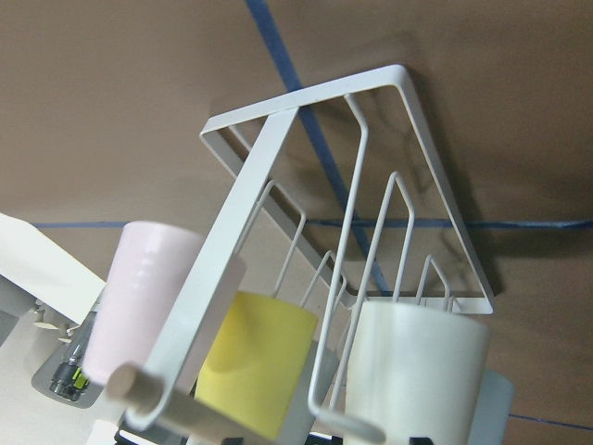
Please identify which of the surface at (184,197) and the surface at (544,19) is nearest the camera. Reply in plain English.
Between the surface at (184,197) and the surface at (544,19), the one that comes first in depth is the surface at (544,19).
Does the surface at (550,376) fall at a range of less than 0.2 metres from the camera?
No
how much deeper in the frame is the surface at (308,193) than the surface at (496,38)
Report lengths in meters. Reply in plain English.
Behind the surface at (496,38), at a greater camera distance, sits the surface at (308,193), by 0.123 metres.
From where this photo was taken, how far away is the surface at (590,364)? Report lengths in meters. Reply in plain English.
Measured from the camera, the surface at (590,364) is 0.390 metres away.
